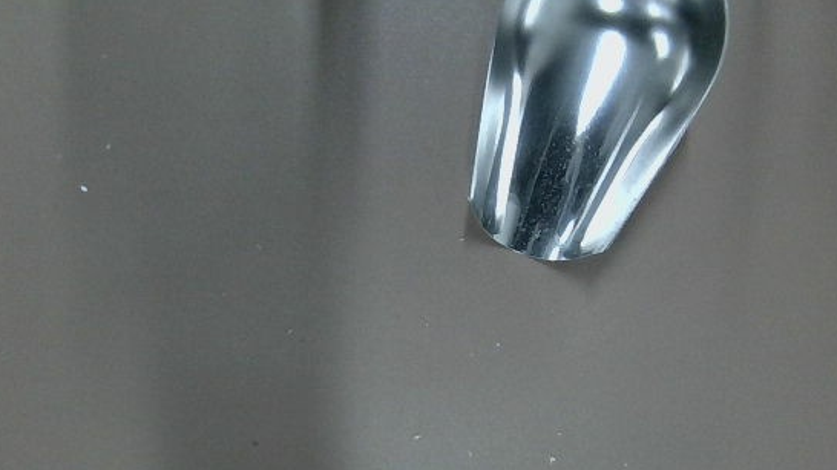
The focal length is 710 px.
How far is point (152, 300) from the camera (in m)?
0.34
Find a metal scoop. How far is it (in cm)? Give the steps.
Location: (609, 45)
Edge pixels: (488, 84), (690, 121)
Apparent size = √((690 − 488)² + (121 − 84)²) = 205 px
True size ≈ 9.2 cm
Depth = focal length × true size / apparent size = 710 × 9.2 / 205 = 31.9 cm
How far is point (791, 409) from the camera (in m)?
0.35
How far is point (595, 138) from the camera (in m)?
0.32
